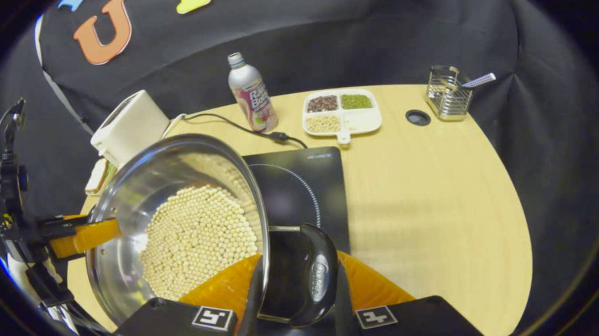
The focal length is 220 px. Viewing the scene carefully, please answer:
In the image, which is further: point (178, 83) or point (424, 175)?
point (178, 83)

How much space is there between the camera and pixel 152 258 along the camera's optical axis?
0.656 ft

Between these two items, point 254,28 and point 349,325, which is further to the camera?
point 254,28

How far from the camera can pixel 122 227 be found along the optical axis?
8.16 inches

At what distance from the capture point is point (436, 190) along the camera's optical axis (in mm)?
216

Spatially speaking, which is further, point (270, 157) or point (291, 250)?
point (270, 157)

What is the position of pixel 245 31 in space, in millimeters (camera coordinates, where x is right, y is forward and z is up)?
(-115, 365, 343)

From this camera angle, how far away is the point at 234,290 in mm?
91

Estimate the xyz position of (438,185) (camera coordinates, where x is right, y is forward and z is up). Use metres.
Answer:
(0.170, 0.220, -0.023)

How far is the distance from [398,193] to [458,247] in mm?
105

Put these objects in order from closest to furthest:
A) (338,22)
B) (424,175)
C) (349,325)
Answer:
(349,325)
(424,175)
(338,22)

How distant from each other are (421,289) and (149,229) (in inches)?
13.16

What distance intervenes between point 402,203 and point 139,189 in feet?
1.076

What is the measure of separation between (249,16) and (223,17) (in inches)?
2.40

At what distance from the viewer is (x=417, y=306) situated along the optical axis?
0.060 metres

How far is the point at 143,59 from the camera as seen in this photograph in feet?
1.197

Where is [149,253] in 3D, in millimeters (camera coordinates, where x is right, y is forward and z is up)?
(-197, 206, -128)

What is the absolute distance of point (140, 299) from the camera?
0.503ft

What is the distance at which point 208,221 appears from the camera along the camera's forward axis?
0.214 metres

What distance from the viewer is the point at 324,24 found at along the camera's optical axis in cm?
35.1

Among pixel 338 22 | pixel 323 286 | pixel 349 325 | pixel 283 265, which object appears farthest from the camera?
pixel 338 22

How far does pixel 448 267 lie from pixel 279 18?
54.4cm

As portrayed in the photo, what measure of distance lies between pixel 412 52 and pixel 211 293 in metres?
0.574
